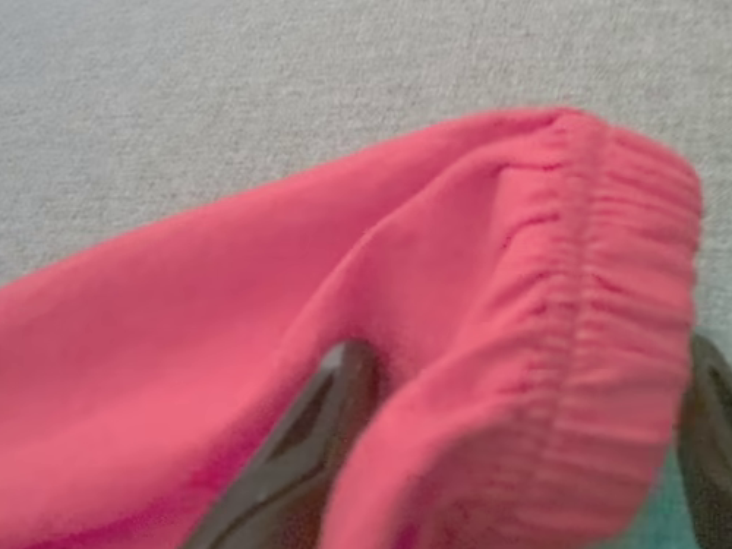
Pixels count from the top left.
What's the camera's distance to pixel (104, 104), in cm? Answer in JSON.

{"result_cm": 23.7}

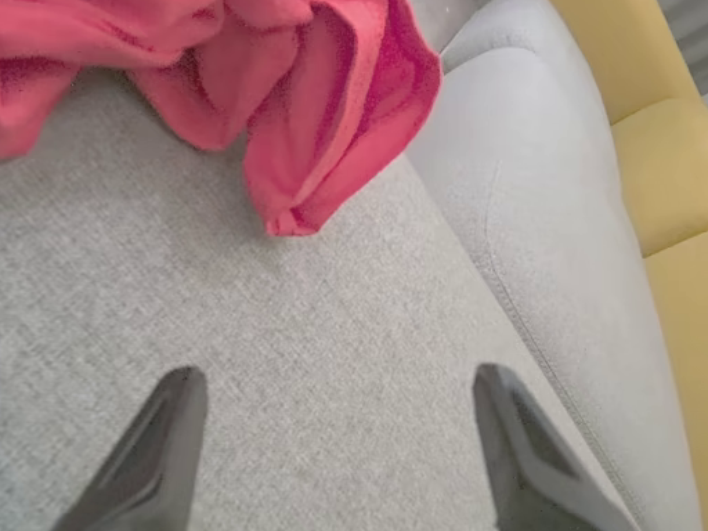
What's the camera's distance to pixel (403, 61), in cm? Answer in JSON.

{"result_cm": 20.2}

